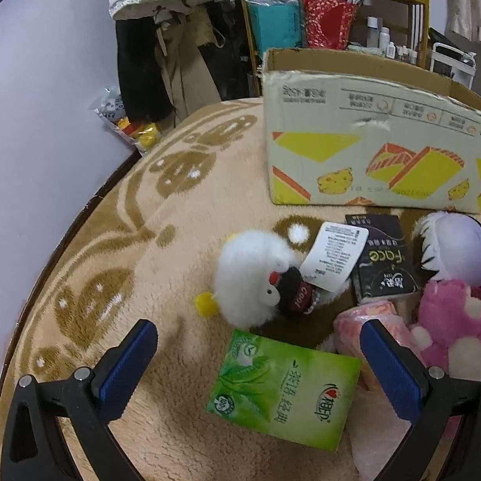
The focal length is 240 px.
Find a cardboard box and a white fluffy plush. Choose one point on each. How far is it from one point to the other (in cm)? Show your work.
Cardboard box: pixel (360, 129), depth ≈ 13.6 cm
White fluffy plush: pixel (246, 297), depth ≈ 13.1 cm
Offset in the image plane ≈ 13.1 cm
Depth offset = 13.6 − 13.1 = 0.5 cm
Total distance = √(offset in the image plane² + depth offset²) = √(13.1² + 0.5²) = 13.1 cm
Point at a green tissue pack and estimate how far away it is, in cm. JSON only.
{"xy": [289, 392], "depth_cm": 10.3}
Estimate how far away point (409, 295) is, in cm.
14.0
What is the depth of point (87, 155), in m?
0.781
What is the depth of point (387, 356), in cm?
7.8
